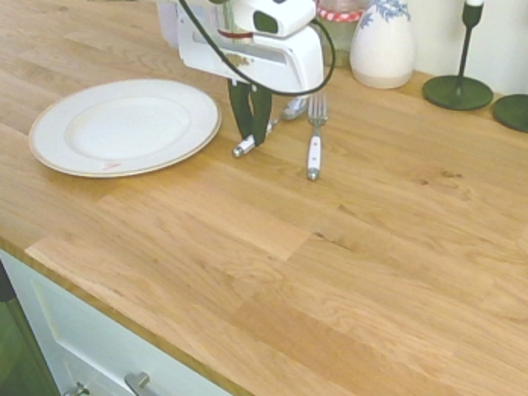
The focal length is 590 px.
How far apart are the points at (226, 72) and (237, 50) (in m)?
0.04
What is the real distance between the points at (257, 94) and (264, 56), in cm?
6.2
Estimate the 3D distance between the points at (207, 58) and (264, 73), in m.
0.09
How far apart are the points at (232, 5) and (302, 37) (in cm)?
8.3
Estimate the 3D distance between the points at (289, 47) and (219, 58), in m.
0.12
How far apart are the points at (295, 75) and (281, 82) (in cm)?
2.5
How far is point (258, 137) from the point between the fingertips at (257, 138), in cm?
2.0
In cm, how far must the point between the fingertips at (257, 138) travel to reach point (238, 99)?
6.5
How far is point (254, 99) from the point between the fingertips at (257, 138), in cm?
7.1
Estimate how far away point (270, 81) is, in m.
0.70
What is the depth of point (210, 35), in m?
0.72
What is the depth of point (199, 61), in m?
0.75
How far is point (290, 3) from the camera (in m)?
0.65
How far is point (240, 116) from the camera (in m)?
0.78
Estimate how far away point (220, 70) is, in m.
0.74
